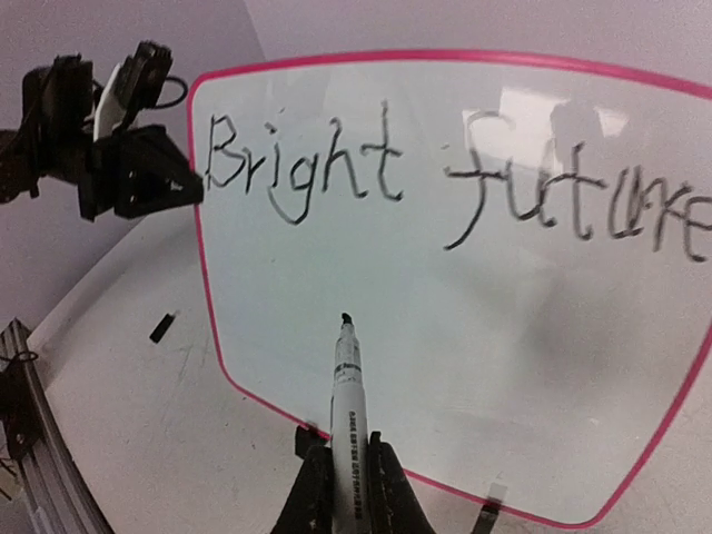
Relative to the camera, the marker at x=346, y=389 sits at a depth of 4in.
Checking the surface at x=396, y=66 against the surface at x=506, y=35, the farther from the camera turns out to be the surface at x=506, y=35.
Compared with the surface at x=594, y=441, the surface at x=203, y=117 is farther from the lens by 3in.
In the real scene, the surface at x=71, y=97 and the marker at x=346, y=389 are separated by 14in, point to point.
The z-distance from the camera to the surface at x=574, y=510 is 7in.
